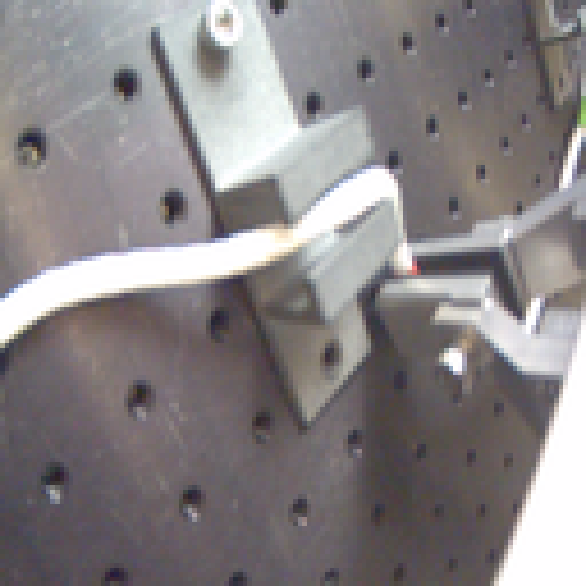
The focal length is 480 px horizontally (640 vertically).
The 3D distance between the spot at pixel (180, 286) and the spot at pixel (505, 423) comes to 15.9 centimetres.
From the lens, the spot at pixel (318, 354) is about 13.1 centimetres away.
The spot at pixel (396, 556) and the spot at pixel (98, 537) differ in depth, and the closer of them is the spot at pixel (98, 537).
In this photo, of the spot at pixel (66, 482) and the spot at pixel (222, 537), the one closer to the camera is the spot at pixel (66, 482).
